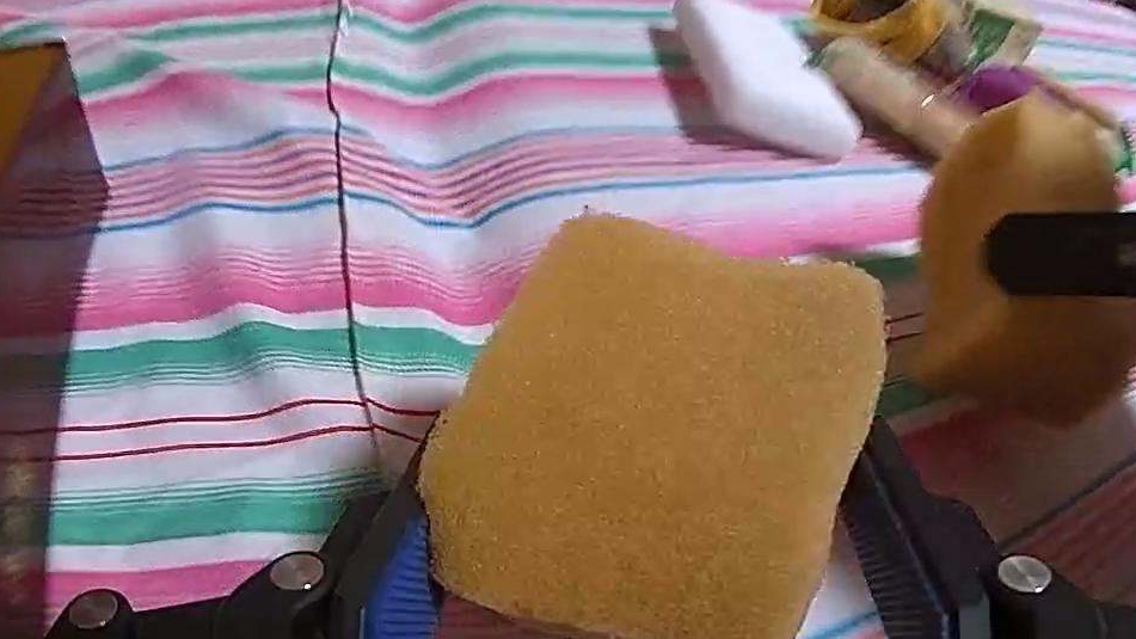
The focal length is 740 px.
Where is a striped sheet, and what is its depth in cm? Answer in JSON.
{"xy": [198, 343], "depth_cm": 16.0}
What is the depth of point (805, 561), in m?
0.10
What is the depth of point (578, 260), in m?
0.13
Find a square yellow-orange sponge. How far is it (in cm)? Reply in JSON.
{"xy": [637, 467], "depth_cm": 10.5}
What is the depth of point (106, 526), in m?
0.12
